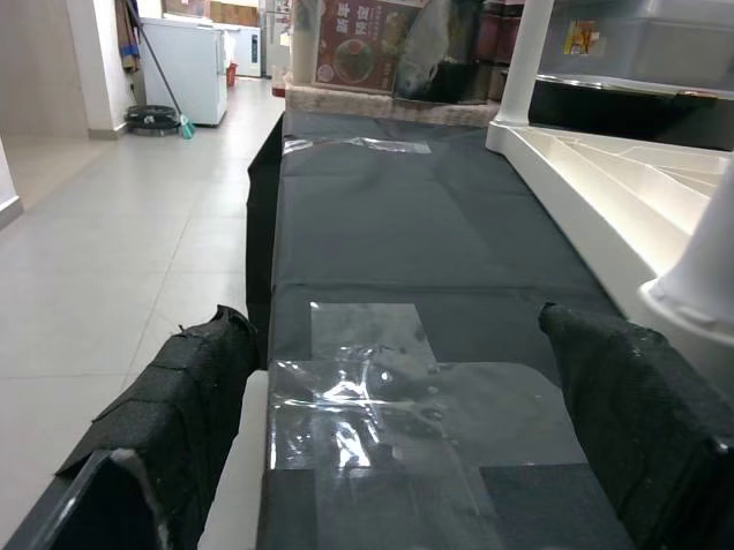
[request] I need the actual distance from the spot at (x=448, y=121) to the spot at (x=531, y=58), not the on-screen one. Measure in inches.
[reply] 20.1 inches.
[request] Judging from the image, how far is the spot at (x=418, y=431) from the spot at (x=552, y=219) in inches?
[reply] 11.2 inches.
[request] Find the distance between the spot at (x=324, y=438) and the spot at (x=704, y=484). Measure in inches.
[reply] 4.9 inches.
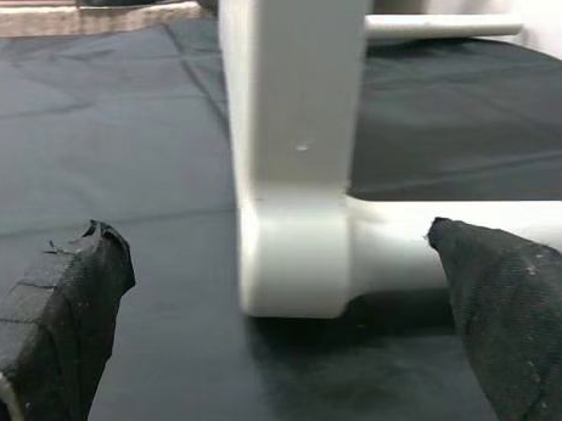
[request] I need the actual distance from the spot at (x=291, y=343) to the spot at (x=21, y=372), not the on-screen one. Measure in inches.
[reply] 5.5 inches.
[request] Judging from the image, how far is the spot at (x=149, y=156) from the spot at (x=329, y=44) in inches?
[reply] 8.5 inches.
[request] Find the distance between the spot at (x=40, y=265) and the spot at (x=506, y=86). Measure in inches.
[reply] 20.8 inches.
